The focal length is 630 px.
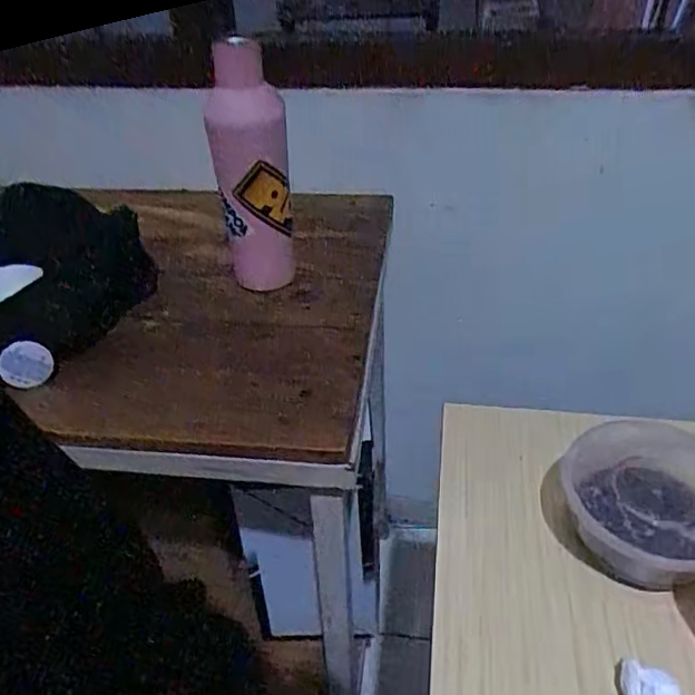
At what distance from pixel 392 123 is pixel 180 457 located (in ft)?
1.16

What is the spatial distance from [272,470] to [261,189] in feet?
1.04

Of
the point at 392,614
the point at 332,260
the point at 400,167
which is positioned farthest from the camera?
the point at 392,614

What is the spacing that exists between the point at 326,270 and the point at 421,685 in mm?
739

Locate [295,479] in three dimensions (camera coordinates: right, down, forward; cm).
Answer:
(-4.3, 10.9, 52.4)

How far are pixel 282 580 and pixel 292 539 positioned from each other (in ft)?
0.26

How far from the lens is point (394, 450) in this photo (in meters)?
1.16

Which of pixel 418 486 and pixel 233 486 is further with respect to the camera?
pixel 418 486

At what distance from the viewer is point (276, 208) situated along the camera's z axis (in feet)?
2.25

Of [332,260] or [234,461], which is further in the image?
[332,260]

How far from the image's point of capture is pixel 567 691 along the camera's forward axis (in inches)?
14.75

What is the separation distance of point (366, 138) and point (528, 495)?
0.38 m

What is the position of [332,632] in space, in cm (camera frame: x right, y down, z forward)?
(-1.6, 30.8, 68.5)

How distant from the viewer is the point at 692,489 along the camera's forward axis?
41.0 centimetres

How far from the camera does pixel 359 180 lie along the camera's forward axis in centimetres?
76.5

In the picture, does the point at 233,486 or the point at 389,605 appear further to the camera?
the point at 389,605

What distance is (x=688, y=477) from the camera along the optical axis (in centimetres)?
41.7

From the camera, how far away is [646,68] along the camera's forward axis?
639 millimetres

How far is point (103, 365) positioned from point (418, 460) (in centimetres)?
68.8

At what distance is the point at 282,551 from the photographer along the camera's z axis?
76.6 centimetres

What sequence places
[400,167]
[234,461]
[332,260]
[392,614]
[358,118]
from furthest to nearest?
[392,614]
[332,260]
[400,167]
[358,118]
[234,461]

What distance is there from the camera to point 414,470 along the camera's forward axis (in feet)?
3.90

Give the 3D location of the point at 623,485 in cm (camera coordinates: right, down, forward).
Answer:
(18.0, 9.0, 41.3)
